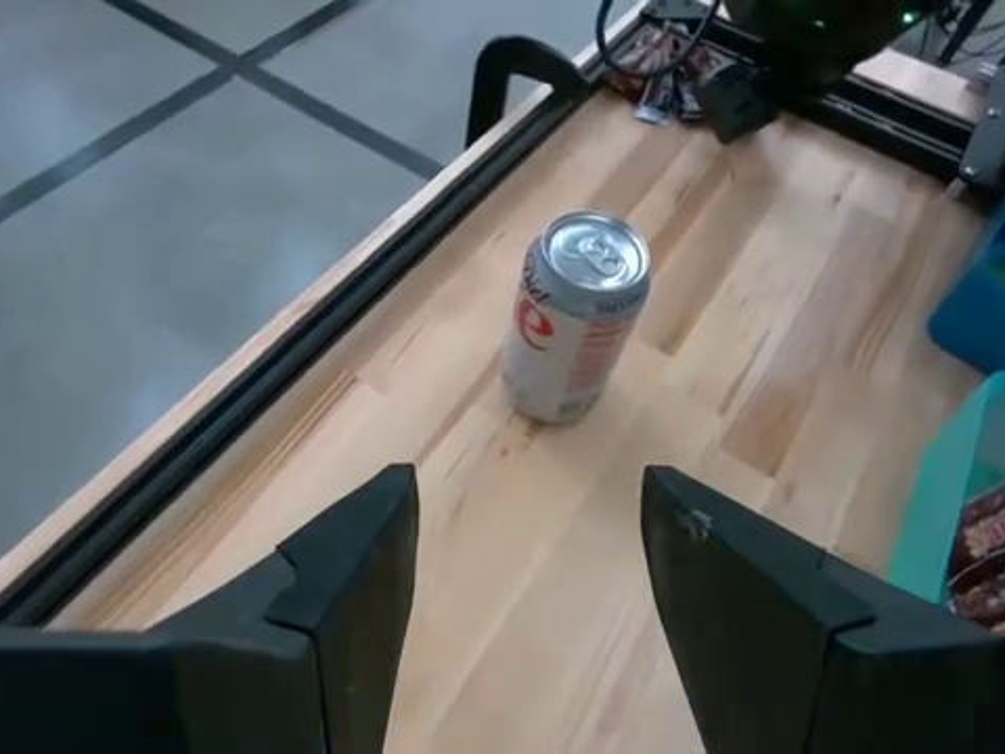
Input: Wider than 110 mm? I mean the can. Reply YES or NO.
Output: NO.
Input: What does the can measure lengthwise, in mm? A rough figure will do. Tell me briefly.
Output: My estimate is 124 mm.
